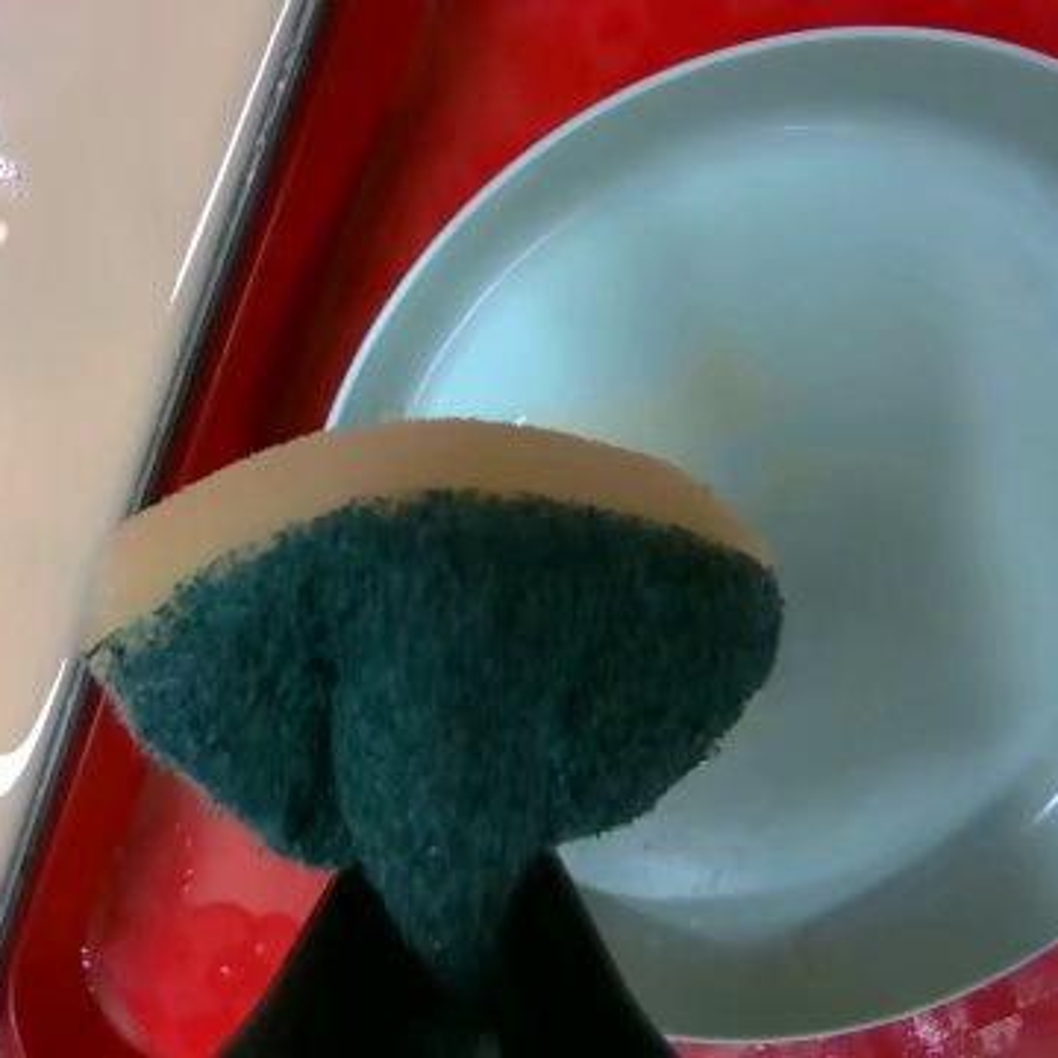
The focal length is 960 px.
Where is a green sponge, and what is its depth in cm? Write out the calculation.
Position in the image: (439, 680)
Endpoints: (265, 841), (587, 507)
Span in the image = √((587 − 265)² + (841 − 507)²) = 464 px
Real span ≈ 3.9 cm
Distance = focal length × real span ÷ span in the image = 960 × 3.9 ÷ 464 = 8.1 cm
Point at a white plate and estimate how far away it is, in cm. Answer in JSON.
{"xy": [871, 274], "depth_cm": 17.0}
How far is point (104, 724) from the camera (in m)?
0.178
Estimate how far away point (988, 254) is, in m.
0.169
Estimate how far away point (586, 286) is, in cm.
16.7
